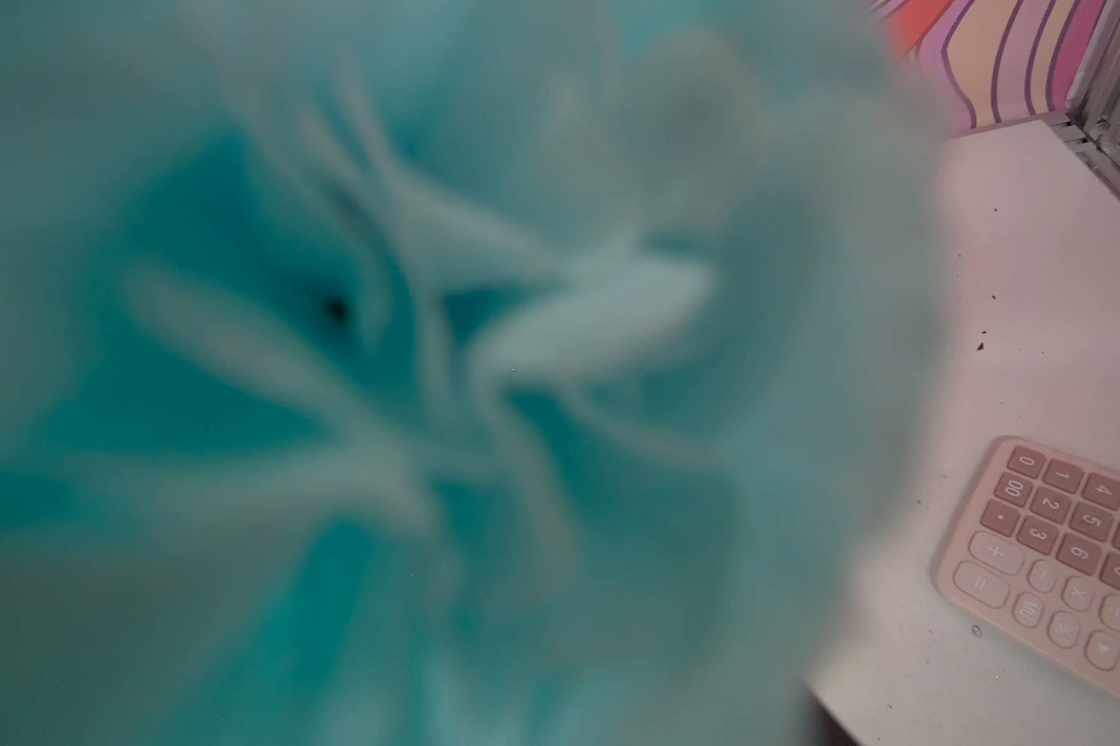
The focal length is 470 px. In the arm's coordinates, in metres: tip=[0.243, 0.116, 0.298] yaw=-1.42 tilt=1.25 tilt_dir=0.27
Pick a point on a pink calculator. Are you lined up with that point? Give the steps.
Pink calculator: at (1098, 562)
Spot straight below the gripper: (707, 742)
Gap right in the image ≈ 0.231 m
Gap up in the image ≈ 0.067 m
Image right, in the arm's axes = (cos(yaw), sin(yaw)) = (cos(-1.42), sin(-1.42)) = (0.150, -0.989)
Image up, in the arm's axes = (-sin(yaw), cos(yaw)) = (0.989, 0.150)
Move = gap right * image right + gap up * image up = 0.231 * (0.150, -0.989) + 0.067 * (0.989, 0.150) = (0.101, -0.218) m
New position = tip + move = (0.243, 0.116) + (0.101, -0.218) = (0.344, -0.102) m
Distance to move = sqrt(0.101^2 + (-0.218)^2) = 0.240 m
Lined up (within 0.02 m)? 0.240 >= 0.02, so no
